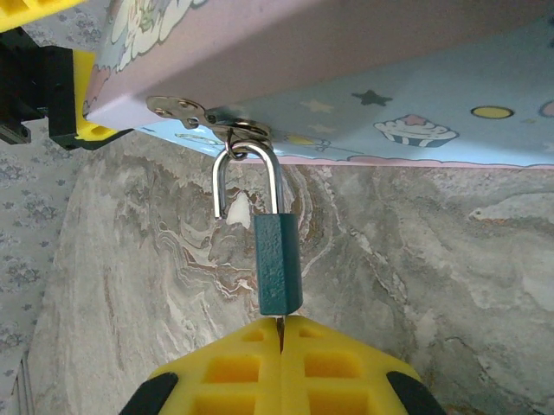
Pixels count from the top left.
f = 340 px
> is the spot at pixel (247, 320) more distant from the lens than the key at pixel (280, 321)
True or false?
True.
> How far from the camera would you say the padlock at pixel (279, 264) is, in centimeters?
8.3
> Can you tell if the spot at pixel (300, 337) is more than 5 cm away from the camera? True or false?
True.
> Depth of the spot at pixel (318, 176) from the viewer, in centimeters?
13.3
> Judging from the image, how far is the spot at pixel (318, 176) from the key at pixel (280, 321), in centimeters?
6.3
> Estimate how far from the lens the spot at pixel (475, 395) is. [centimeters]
7.9
